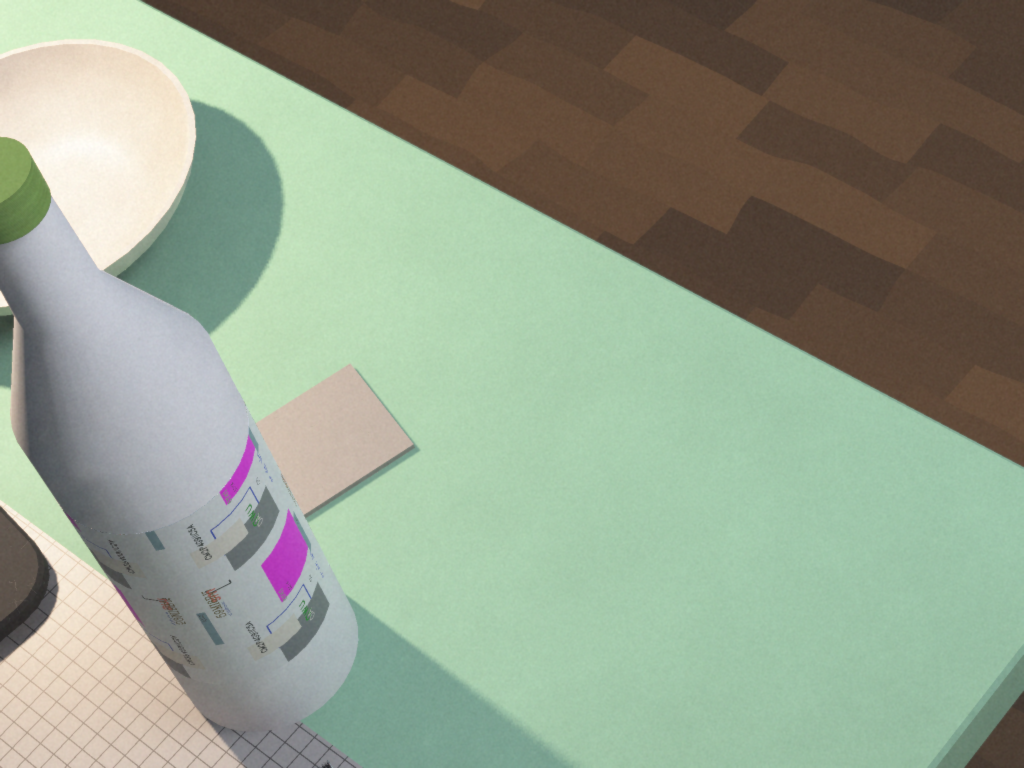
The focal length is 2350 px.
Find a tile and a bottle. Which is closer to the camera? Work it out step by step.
Tile: pixel (332, 439), depth ≈ 102.2 cm
Bottle: pixel (165, 474), depth ≈ 80.8 cm
Compare the depths: 80.8 < 102.2
Answer: bottle
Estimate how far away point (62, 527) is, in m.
1.029
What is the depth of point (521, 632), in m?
0.948
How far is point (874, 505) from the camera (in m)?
0.947
